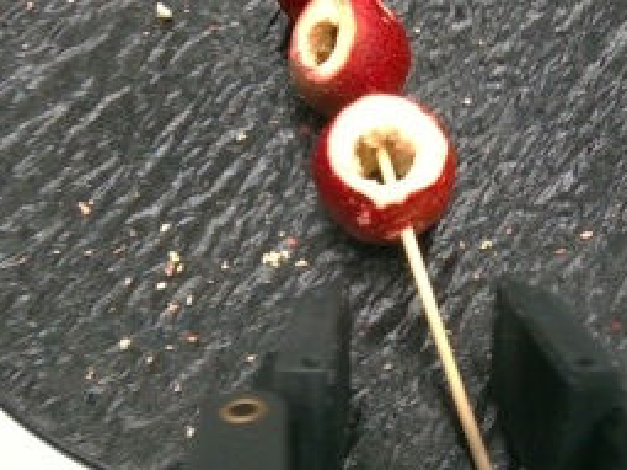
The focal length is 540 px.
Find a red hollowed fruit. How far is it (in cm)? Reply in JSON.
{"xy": [379, 205], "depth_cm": 11.2}
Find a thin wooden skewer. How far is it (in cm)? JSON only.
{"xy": [480, 456], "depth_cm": 10.1}
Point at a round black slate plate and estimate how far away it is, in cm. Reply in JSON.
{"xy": [97, 131], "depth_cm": 13.2}
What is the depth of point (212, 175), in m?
0.132
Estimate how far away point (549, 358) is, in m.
0.075
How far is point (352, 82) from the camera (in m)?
0.121
